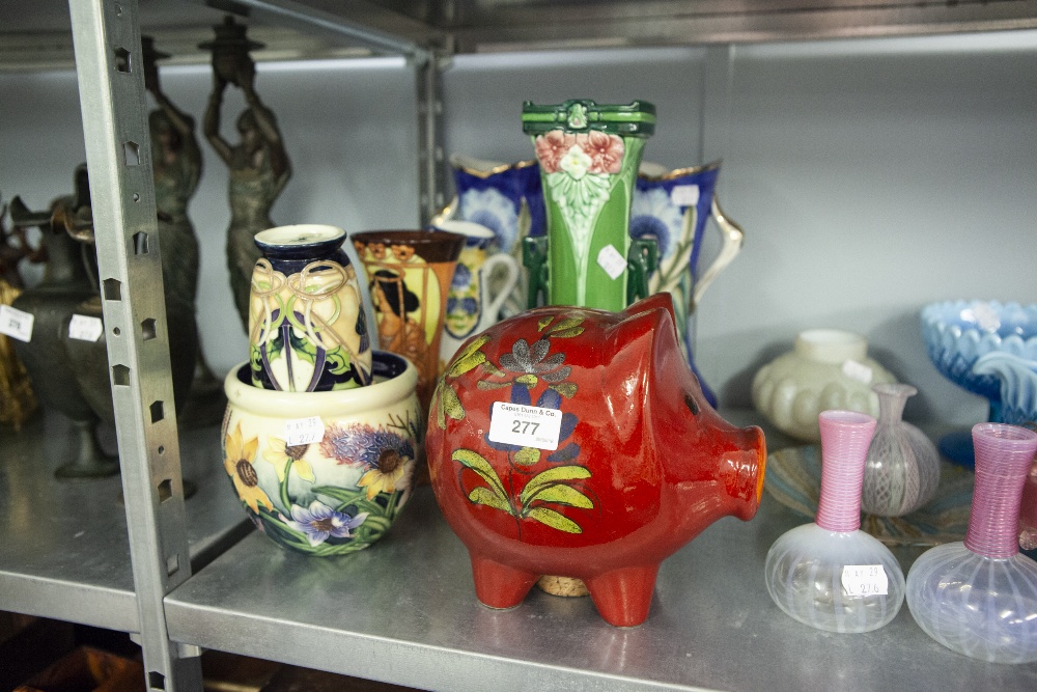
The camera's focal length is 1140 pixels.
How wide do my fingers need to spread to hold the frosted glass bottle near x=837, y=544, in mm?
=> 84 mm wide.
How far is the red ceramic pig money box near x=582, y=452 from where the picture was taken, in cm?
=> The red ceramic pig money box near x=582, y=452 sits about 78.1 cm away.
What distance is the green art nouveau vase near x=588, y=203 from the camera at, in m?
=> Maybe 0.996 m.
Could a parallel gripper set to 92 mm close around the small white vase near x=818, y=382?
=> No
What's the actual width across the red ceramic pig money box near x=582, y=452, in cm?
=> I'd estimate 18.7 cm.
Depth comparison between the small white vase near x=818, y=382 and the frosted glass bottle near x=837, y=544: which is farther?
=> the small white vase
